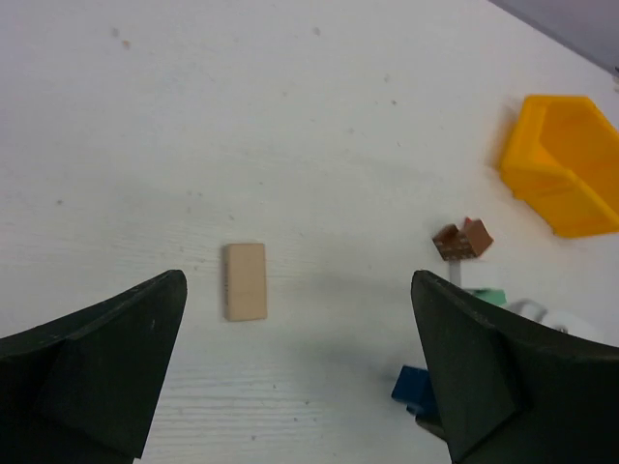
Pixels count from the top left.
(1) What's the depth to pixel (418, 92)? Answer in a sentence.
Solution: That's 42.5 cm.
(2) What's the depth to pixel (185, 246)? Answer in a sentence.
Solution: That's 28.6 cm.
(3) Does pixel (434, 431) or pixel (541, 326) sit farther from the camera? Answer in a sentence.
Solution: Pixel (434, 431), it's more distant.
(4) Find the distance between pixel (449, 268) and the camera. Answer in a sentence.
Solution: It's about 40.8 cm away.
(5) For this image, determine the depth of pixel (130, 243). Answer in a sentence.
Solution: That's 26.9 cm.
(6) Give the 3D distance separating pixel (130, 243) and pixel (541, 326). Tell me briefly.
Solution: Close to 26.0 cm.
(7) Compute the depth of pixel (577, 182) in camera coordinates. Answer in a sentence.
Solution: Pixel (577, 182) sits about 39.9 cm away.
